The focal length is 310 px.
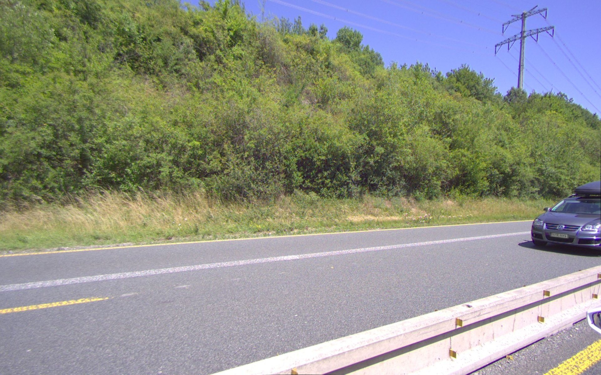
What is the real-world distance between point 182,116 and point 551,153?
31770mm

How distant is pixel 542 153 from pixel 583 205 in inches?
810

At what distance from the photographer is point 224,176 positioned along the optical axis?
1222 centimetres

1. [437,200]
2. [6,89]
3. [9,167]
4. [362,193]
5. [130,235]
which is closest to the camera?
[130,235]

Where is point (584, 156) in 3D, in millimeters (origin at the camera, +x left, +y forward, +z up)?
(-33069, 36132, 3771)

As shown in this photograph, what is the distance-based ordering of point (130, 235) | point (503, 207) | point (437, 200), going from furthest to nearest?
1. point (503, 207)
2. point (437, 200)
3. point (130, 235)

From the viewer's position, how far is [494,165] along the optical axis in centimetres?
2223

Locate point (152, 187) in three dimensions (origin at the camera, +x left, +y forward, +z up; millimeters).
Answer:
(5738, 11776, 80)

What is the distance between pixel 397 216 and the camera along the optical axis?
13.9m

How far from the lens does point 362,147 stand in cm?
1622

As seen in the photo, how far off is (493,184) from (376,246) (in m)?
20.4

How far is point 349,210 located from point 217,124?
23.1ft

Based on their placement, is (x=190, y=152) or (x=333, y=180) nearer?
(x=190, y=152)

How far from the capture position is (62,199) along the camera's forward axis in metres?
9.94

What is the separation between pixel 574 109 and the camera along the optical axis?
67.1 metres

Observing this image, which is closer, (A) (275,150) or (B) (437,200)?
(A) (275,150)

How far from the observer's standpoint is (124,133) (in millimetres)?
10901

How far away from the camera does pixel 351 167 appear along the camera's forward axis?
15960 millimetres

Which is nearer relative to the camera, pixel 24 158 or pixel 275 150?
pixel 24 158

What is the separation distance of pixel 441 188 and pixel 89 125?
65.2 ft

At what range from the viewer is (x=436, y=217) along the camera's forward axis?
1509cm

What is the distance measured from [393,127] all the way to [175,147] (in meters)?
11.6

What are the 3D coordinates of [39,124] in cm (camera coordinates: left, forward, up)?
(834, 976, 199)
